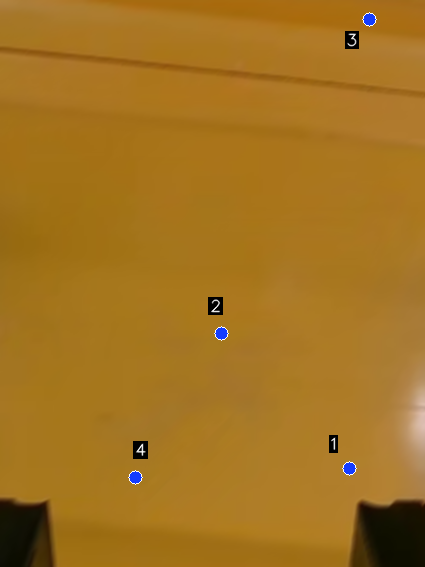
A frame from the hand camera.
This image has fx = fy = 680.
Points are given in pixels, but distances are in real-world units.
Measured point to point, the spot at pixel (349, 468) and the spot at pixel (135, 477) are 10.3 cm apart.
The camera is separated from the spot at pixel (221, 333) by 30.0 cm.
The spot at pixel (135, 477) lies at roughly 34.1 cm from the camera.
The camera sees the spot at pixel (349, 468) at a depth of 33.5 cm.
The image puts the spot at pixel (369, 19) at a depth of 20.0 cm.
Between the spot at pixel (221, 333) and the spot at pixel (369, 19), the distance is 15.0 cm.
